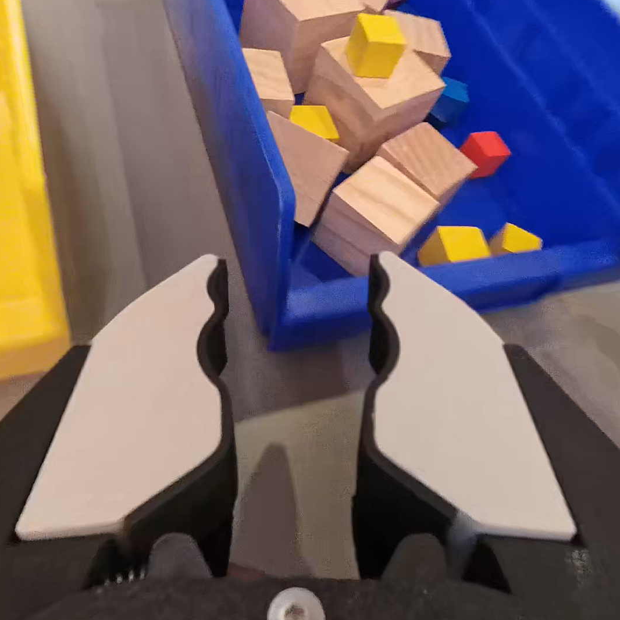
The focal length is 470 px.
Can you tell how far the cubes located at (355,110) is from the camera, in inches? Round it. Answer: about 10 inches
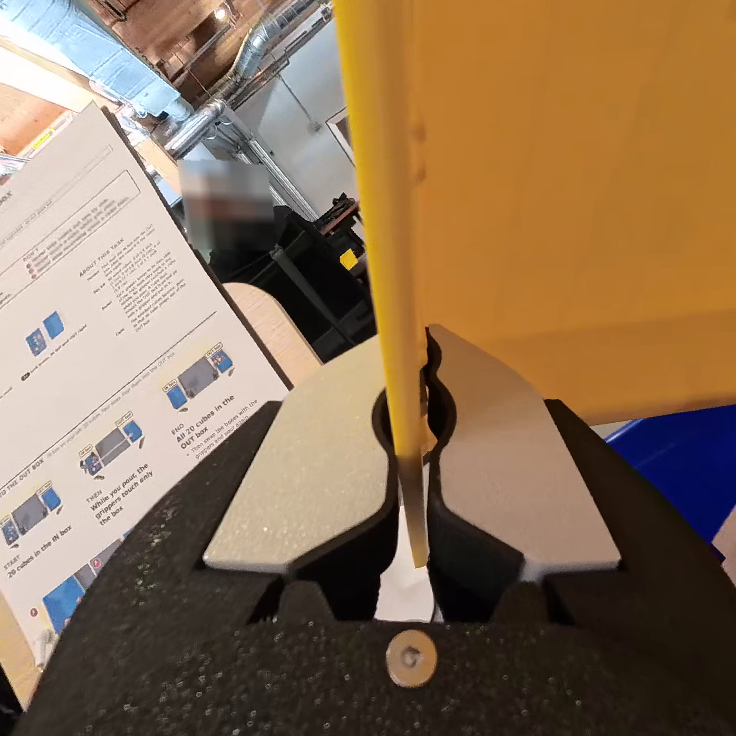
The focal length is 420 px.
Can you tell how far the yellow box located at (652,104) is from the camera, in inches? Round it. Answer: about 5 inches
